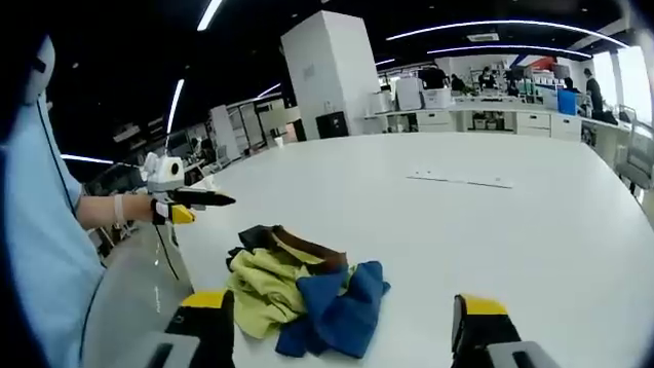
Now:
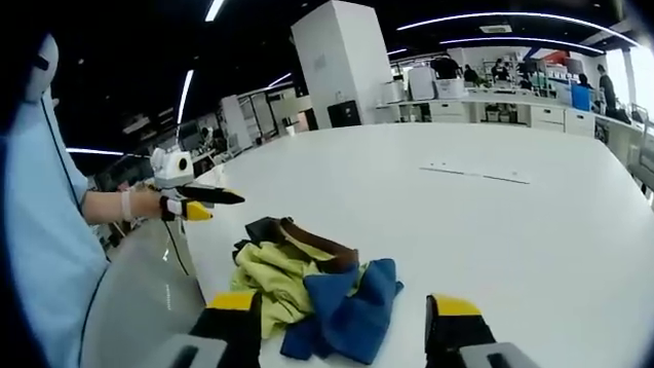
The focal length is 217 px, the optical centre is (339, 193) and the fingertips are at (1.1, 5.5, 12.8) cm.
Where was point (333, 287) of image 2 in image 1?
[323, 288]
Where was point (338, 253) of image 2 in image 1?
[327, 257]
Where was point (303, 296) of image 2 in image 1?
[296, 297]
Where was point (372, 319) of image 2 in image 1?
[361, 316]
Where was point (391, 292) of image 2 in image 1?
[378, 292]
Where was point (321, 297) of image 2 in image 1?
[313, 298]
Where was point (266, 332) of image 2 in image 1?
[260, 332]
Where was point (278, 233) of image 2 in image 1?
[270, 240]
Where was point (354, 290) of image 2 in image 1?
[343, 290]
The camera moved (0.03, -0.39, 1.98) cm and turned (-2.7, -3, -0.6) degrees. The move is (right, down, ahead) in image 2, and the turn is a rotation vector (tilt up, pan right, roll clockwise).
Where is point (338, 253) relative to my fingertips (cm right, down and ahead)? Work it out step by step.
Match in image 1: (327, 257)
Lens distortion: small
Corrected for the turn = (327, 257) rotated by (2.7, 3, 0.6) degrees = (338, 246)
Parallax in y = 246 − 253 = -7 px, too small to triangulate
Depth by eye ≈ 27.4 cm
Right of the camera ≈ -0.1 cm
Down from the camera ≈ 7.8 cm
From the fingertips = (right, down, depth) − fingertips = (-0.1, 7.8, 27.4) − (1.1, 5.5, 12.8) = (-1.2, 2.3, 14.6) cm
Would closing now pinch that exact spot? no
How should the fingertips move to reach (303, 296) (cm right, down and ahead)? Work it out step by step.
Match in image 1: (296, 297)
Lens distortion: too large to triangulate
Depth by eye ≈ 23.2 cm
Right of the camera ≈ -4.2 cm
Down from the camera ≈ 12.2 cm
From the fingertips = (right, down, depth) − fingertips = (-4.2, 12.2, 23.2) − (1.1, 5.5, 12.8) = (-5.3, 6.7, 10.4) cm
Would closing now pinch that exact spot? no
